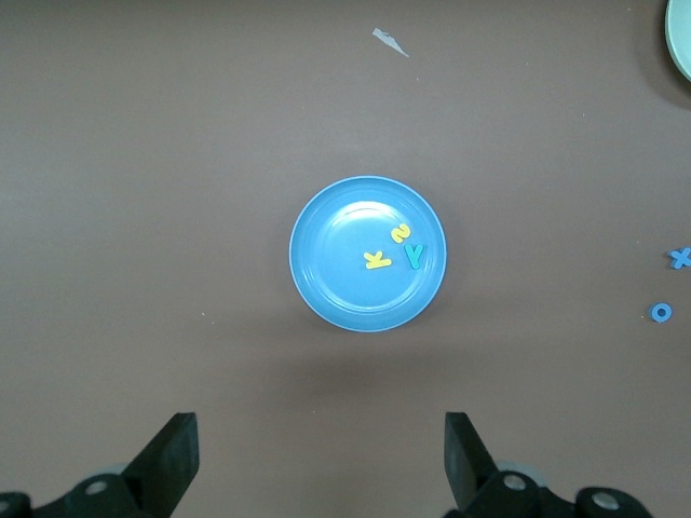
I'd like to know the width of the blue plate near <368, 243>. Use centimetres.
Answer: 19.6 centimetres.
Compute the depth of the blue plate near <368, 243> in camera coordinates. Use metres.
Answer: 0.543 metres.
